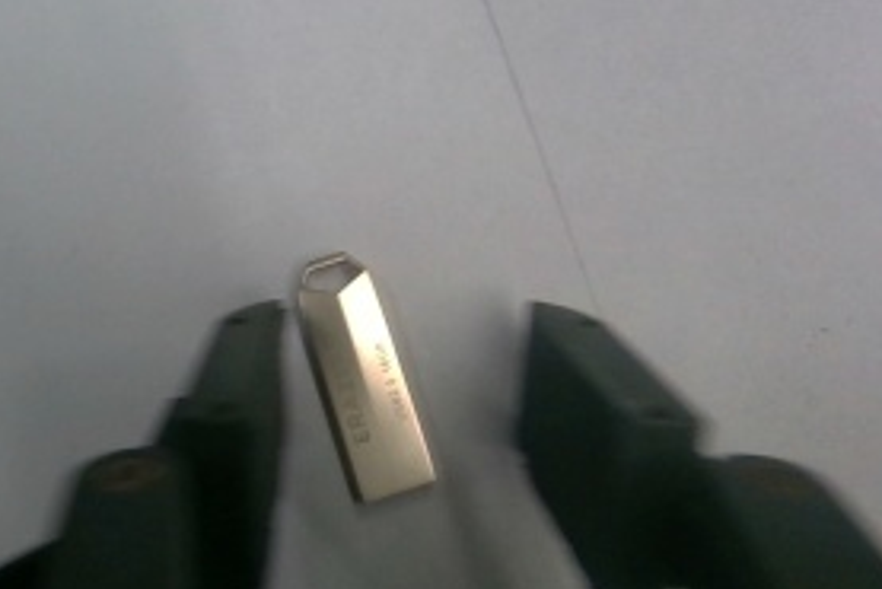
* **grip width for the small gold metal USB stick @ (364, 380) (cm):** 1.3
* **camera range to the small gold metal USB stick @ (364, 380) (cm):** 10.9
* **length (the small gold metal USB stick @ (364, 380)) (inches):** 1.6
